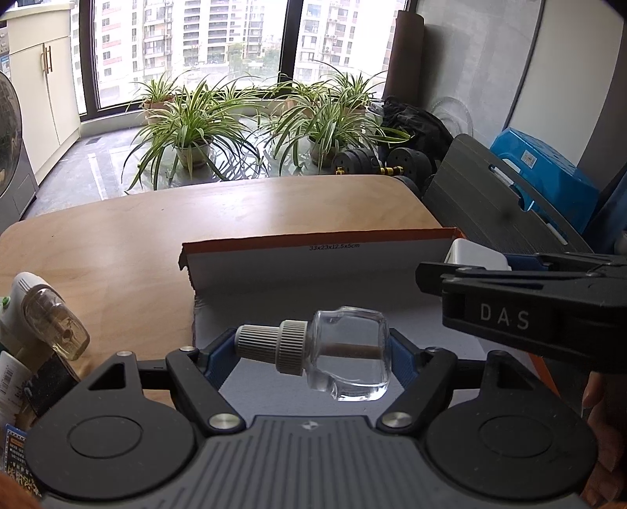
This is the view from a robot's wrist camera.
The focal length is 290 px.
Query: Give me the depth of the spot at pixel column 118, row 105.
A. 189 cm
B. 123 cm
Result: B
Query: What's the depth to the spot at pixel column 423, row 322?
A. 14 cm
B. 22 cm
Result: B
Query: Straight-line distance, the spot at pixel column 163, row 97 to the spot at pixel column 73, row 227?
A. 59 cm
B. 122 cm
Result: B
